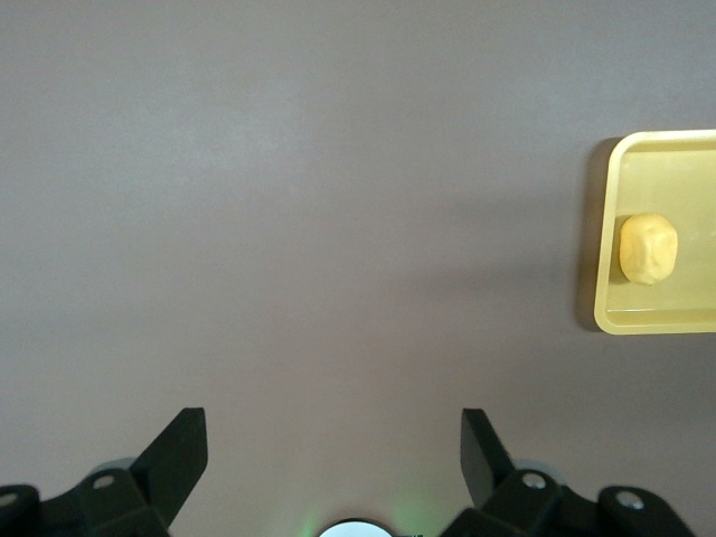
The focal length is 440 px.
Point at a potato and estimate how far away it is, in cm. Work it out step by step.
Pixel: (648, 248)
Opposite edges: (648, 214), (648, 284)
Size in the image = 284 − 214 = 70 px
Physical size ≈ 8.9 cm
Depth = focal length × physical size ÷ size in the image = 440 × 8.9 ÷ 70 = 55.9 cm
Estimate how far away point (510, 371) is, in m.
0.615
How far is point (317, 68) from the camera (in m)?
0.525
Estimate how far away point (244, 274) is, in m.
0.587
